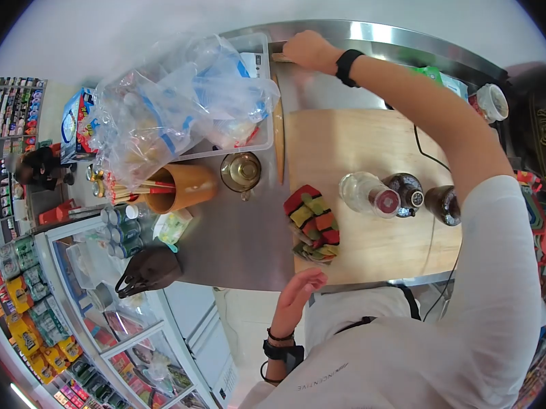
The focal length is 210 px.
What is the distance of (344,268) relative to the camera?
0.575 meters

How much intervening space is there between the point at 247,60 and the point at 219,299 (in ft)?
5.897

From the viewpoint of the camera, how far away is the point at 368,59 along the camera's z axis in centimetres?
21.7

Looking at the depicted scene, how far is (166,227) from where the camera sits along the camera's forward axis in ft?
1.967

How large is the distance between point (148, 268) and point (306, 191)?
0.564 meters

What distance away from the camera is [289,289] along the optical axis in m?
0.342

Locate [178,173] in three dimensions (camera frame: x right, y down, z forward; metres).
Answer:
(-0.223, -0.074, 0.457)

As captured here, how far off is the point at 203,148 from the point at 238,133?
0.227 meters

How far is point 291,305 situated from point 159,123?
49.6 cm

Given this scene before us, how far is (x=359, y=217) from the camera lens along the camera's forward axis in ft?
1.739

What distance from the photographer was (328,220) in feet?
1.713

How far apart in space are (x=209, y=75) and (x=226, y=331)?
2.004 m

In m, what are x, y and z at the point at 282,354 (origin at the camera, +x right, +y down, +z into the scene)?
(0.018, 0.292, 0.333)

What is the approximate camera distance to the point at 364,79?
0.767ft

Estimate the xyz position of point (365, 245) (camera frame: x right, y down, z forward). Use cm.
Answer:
(25.7, 11.2, 53.7)

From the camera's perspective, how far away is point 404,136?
0.480 m

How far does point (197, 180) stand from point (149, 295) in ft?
2.893

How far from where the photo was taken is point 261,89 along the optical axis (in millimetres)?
444
